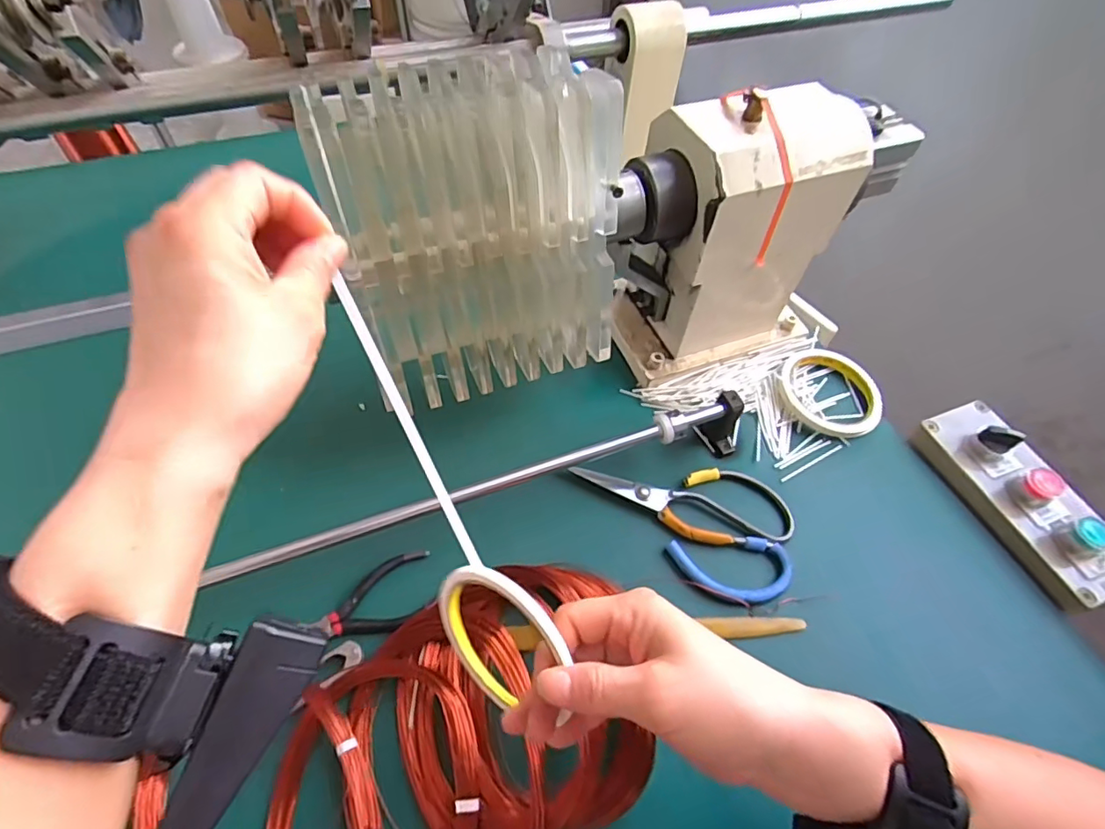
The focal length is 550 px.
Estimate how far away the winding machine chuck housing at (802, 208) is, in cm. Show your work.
Endpoints: (837, 93), (637, 383)
Physical span ≈ 30.3 cm
Span in the image = √((837 − 637)² + (383 − 93)²) = 352 px
Depth = focal length × physical span ÷ span in the image = 550 × 30.3 ÷ 352 = 47.3 cm
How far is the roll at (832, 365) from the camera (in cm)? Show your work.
Endpoints: (780, 394), (881, 394)
Physical span ≈ 9.3 cm
Span in the image = 881 − 780 = 101 px
Depth = focal length × physical span ÷ span in the image = 550 × 9.3 ÷ 101 = 50.6 cm
